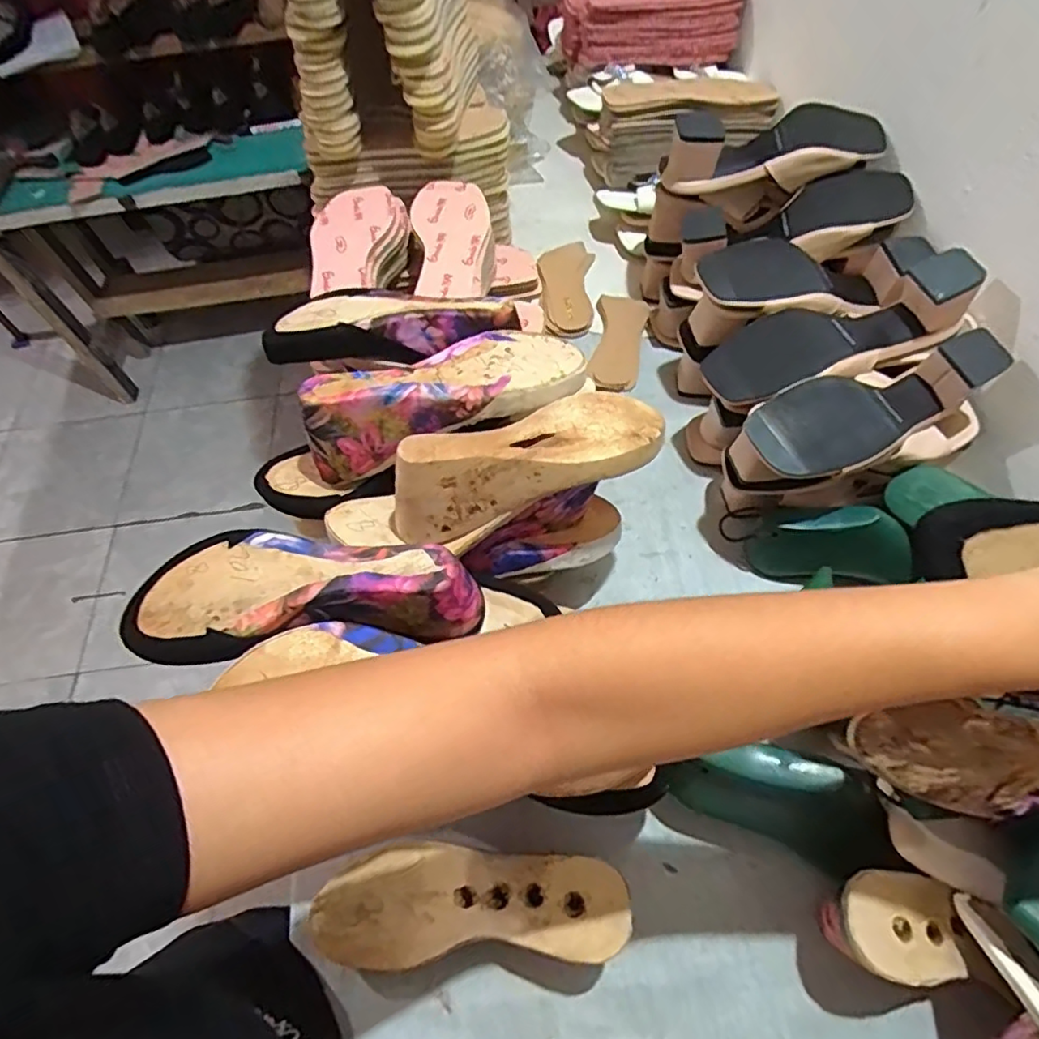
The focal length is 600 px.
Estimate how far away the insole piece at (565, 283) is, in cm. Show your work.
Endpoints: (565, 244), (565, 338)
Real size ≈ 13.0 cm
Apparent size = 338 - 244 = 94 px
Distance = focal length * real size / apparent size = 600 * 13.0 / 94 = 83.0 cm
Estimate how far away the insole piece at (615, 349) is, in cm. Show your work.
Endpoints: (625, 297), (611, 391)
Real size ≈ 12.6 cm
Apparent size = sqrt((625 - 611)^2 + (391 - 297)^2) = 95 px
Distance = focal length * real size / apparent size = 600 * 12.6 / 95 = 79.6 cm
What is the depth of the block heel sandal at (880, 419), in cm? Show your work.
Endpoints: (725, 455), (1009, 366)
Real size ≈ 27.2 cm
Apparent size = sqrt((1009 - 725)^2 + (455 - 366)^2) = 298 px
Distance = focal length * real size / apparent size = 600 * 27.2 / 298 = 54.8 cm
